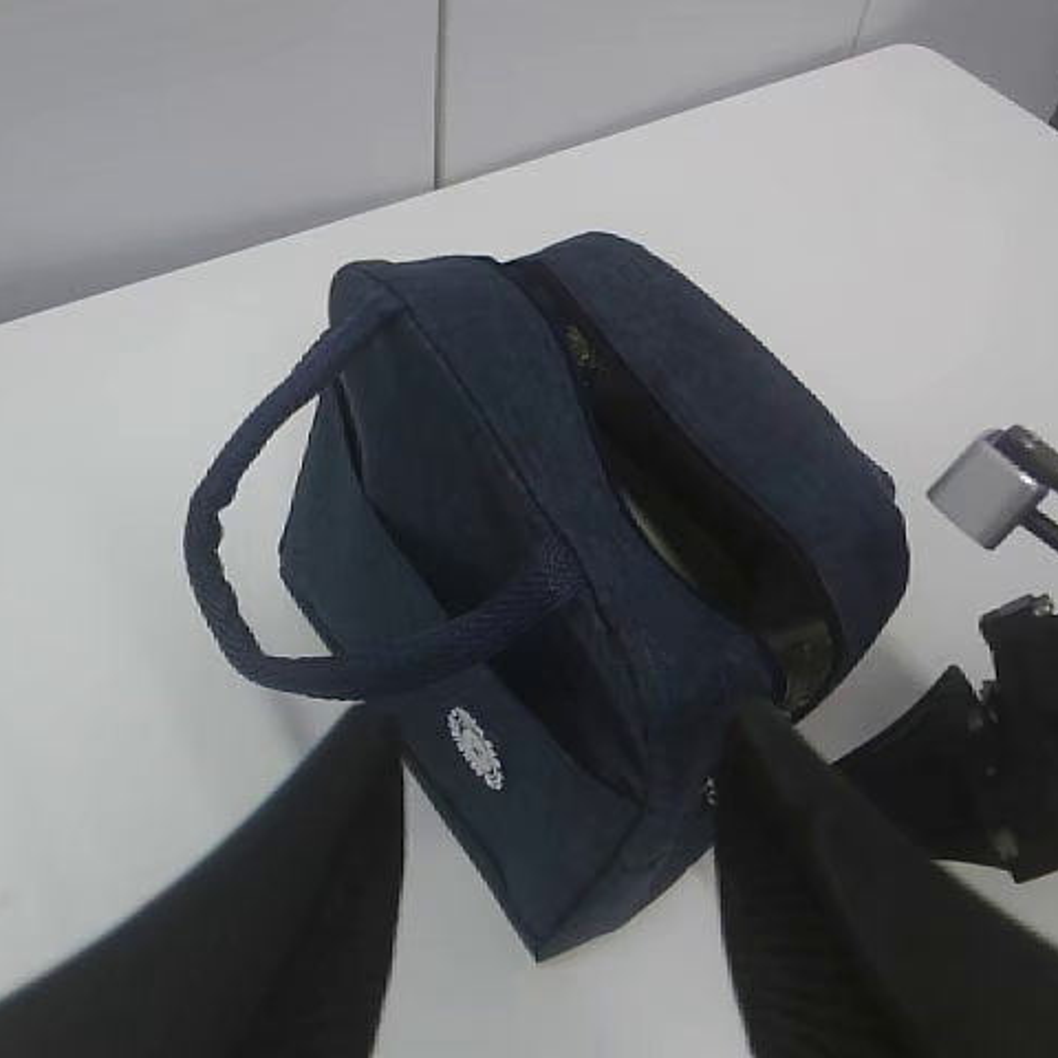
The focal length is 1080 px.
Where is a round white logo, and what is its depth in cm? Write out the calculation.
Location: (477, 750)
Edges: (450, 710), (502, 787)
Size in the image = √((502 - 450)² + (787 - 710)²) = 93 px
Real size ≈ 3.0 cm
Depth = focal length · real size / size in the image = 1080 · 3.0 / 93 = 34.8 cm
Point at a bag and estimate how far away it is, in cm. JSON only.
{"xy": [583, 530], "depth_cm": 29.9}
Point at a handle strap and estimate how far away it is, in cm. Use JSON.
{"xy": [466, 640], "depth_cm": 30.2}
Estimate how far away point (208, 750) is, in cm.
44.5
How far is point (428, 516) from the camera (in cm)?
34.5
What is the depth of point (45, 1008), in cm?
6.5
